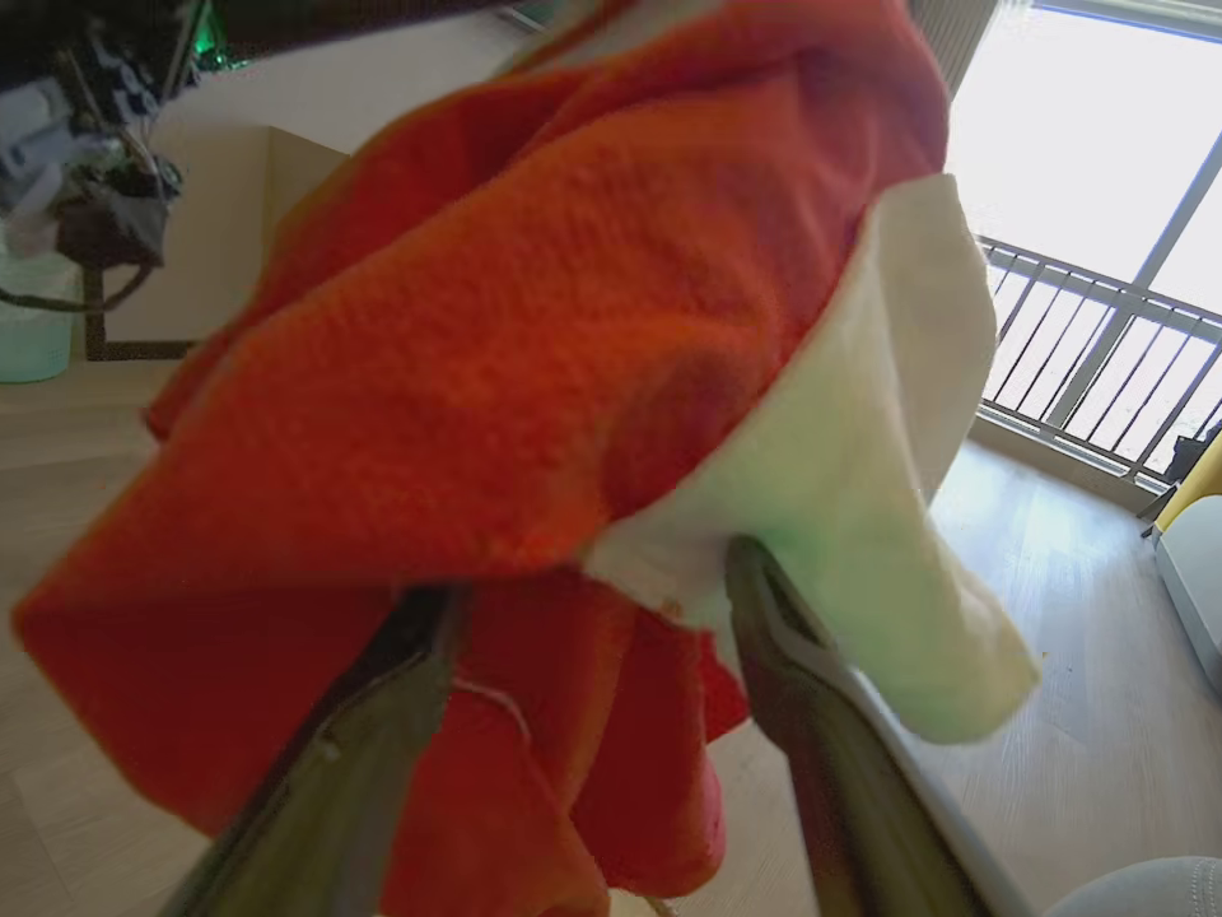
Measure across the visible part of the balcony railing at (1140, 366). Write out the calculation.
Actual size ≈ 80.1 cm
Opposite edges: (1106, 469), (1164, 296)
Apparent size = √((1164 - 1106)² + (469 - 296)²) = 182 px
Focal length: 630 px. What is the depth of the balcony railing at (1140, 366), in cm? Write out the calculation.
Distance = focal length × actual size / apparent size = 630 × 80.1 / 182 = 277.3 cm
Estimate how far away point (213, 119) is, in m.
1.233
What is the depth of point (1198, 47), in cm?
244.1
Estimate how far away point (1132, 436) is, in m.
2.865
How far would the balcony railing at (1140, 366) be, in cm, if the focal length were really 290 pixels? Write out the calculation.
Distance = focal length × actual size / apparent size = 290 × 80.1 / 182 = 127.6 cm
